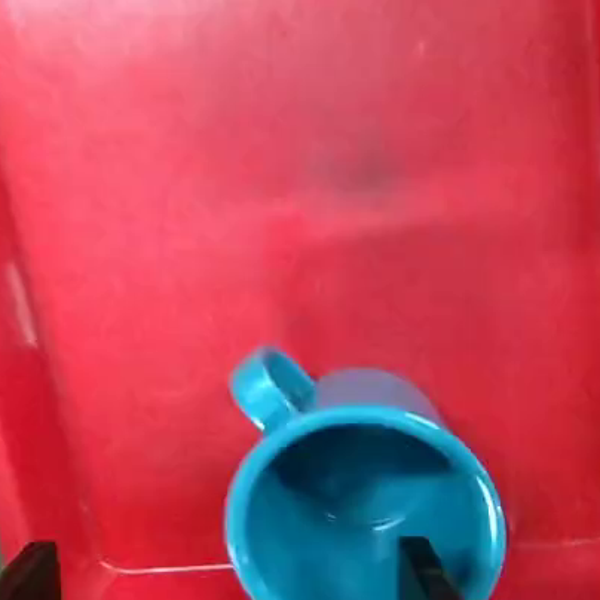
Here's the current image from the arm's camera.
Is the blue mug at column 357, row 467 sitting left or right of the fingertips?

Right

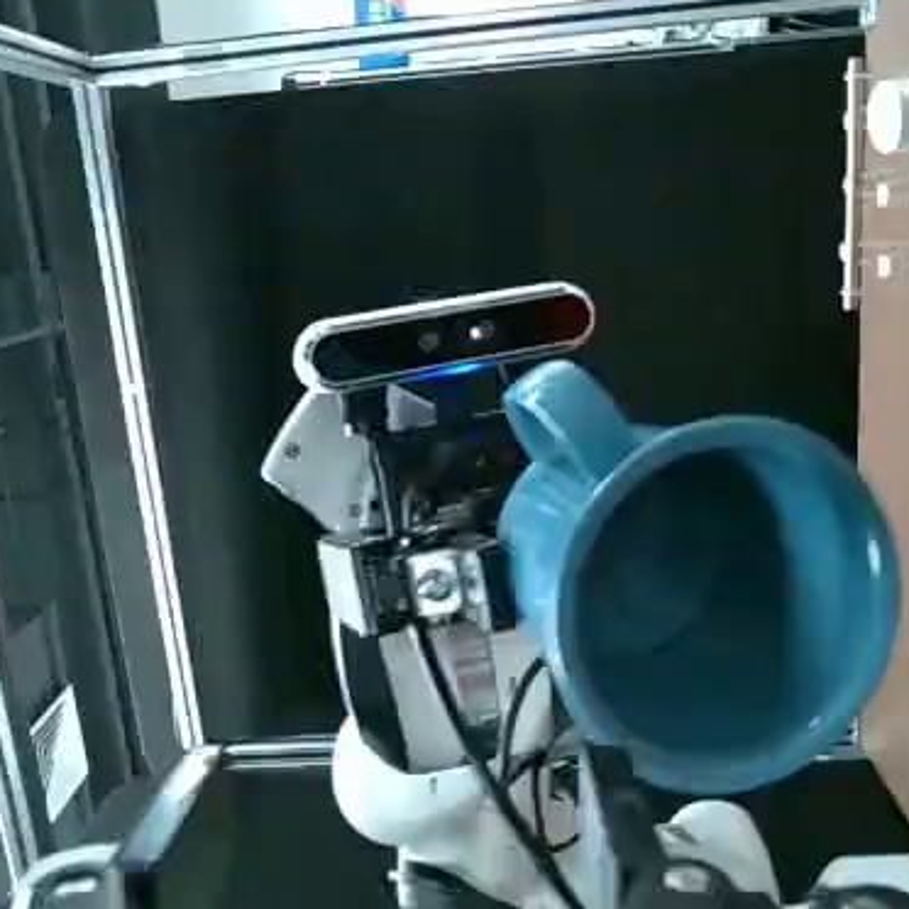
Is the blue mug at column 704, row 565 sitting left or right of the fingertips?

Right

